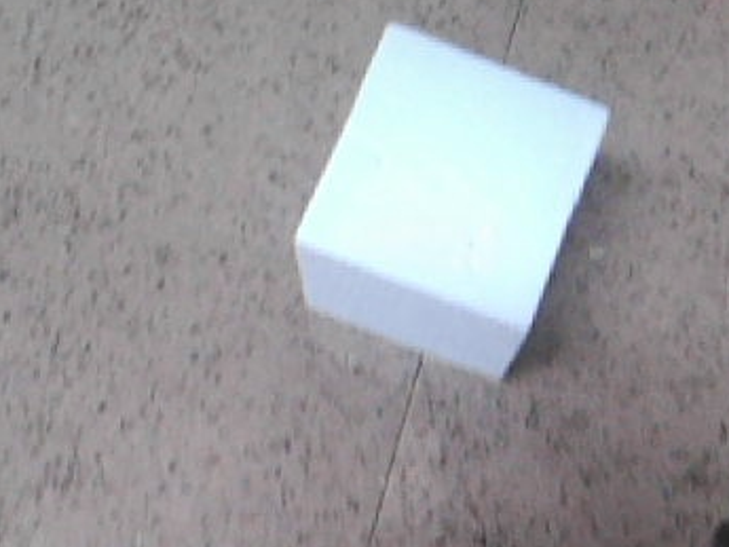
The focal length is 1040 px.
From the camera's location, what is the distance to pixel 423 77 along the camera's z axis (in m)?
0.257

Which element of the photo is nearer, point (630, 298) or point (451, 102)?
point (451, 102)

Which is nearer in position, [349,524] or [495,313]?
[495,313]

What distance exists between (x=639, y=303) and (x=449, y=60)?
9.6cm

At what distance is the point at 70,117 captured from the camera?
31.6 centimetres

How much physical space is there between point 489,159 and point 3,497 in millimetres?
158

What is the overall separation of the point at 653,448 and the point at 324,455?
9.3cm

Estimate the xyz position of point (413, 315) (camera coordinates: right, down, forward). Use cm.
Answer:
(1.2, 1.1, 26.5)

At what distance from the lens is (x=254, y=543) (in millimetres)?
280

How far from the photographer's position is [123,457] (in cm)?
28.7

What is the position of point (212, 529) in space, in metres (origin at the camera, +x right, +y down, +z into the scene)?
(-0.041, 0.069, 0.281)

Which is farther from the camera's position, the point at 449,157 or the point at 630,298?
the point at 630,298

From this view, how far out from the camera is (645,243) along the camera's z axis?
1.009 ft

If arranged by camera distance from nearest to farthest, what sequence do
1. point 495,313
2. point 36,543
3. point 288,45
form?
point 495,313, point 36,543, point 288,45

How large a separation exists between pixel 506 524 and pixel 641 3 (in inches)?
6.66

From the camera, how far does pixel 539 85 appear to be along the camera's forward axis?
257mm

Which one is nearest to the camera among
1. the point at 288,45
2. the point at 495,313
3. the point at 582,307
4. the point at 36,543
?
the point at 495,313

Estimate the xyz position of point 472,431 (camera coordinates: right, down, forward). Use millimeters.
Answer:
(30, 45, 290)

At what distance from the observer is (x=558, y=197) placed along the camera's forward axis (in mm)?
248

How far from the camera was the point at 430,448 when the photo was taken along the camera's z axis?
0.289m

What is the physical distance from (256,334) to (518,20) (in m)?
0.129

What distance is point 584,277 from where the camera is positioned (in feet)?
0.998

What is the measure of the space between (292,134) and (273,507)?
11.1 cm
